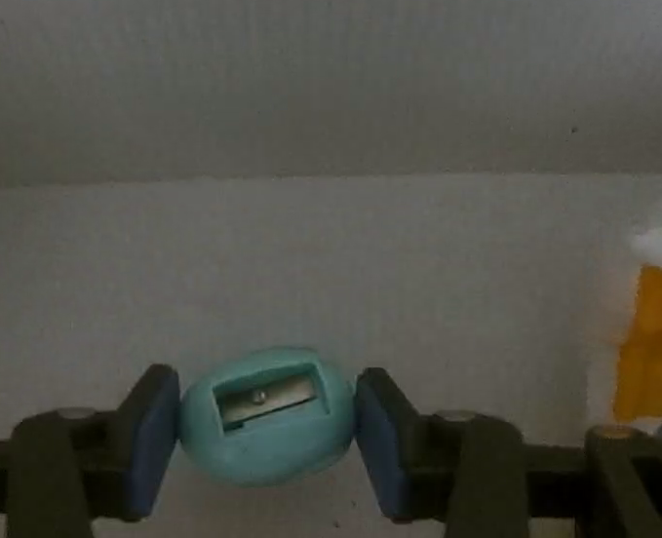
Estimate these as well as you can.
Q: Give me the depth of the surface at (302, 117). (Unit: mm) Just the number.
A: 169
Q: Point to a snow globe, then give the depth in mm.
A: no snow globe in this image
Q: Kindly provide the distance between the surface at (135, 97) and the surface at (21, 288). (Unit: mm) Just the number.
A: 66
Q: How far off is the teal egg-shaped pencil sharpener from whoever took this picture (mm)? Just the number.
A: 128
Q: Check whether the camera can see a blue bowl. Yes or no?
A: no
